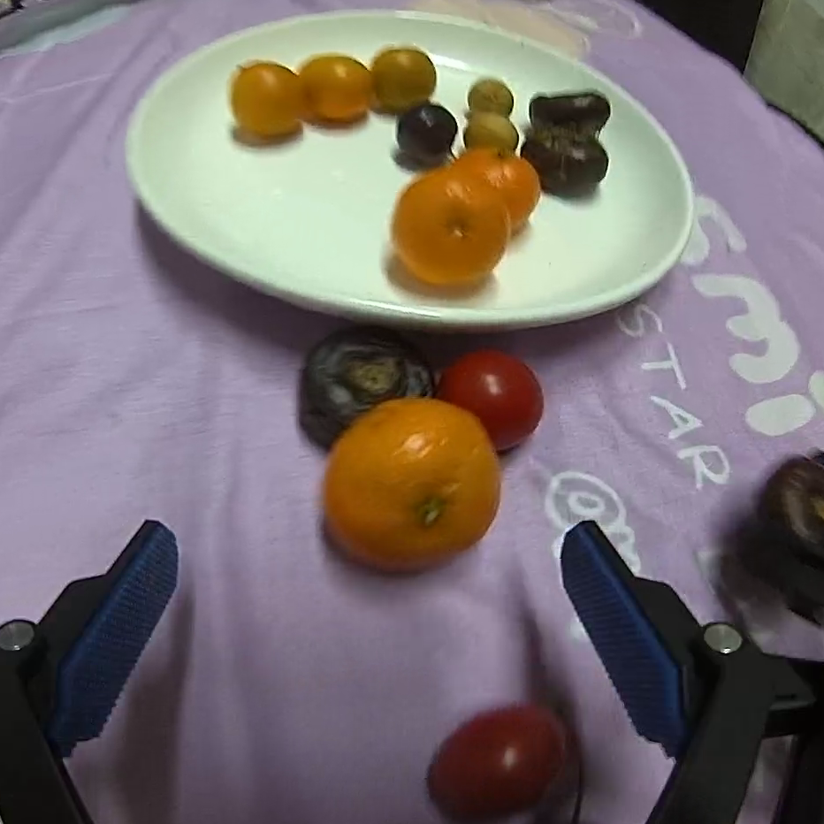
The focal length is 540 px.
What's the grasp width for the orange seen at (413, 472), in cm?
4.3 cm
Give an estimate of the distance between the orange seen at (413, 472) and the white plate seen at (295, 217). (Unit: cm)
13.3 cm
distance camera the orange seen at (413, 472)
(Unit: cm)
12.0 cm
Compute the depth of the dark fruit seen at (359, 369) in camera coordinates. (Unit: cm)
15.8 cm
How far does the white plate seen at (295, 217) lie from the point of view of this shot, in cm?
21.4 cm
